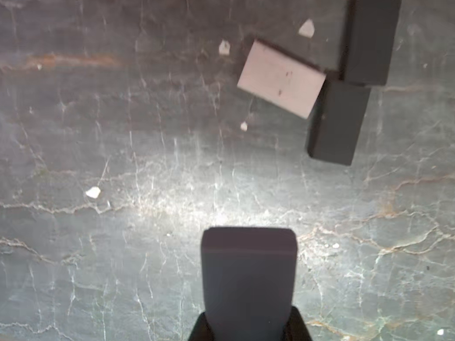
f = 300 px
If the blue-grey rectangular rubber eraser at pixel <249, 258> and the cream speckled eraser at pixel <278, 79> swapped places, would the blue-grey rectangular rubber eraser at pixel <249, 258> end up closer to the camera than it is now?
no

Would it be a mistake to describe the black block eraser at pixel <343, 104> as being to the left of the blue-grey rectangular rubber eraser at pixel <249, 258> in this photo?
yes

In a re-render with exponential distance fog, which would show stronger contrast, the black block eraser at pixel <343, 104> or the blue-grey rectangular rubber eraser at pixel <249, 258>?
the blue-grey rectangular rubber eraser

Trimming the picture from its left side, which would disappear sooner: the blue-grey rectangular rubber eraser at pixel <249, 258> or the black block eraser at pixel <343, 104>?
the blue-grey rectangular rubber eraser

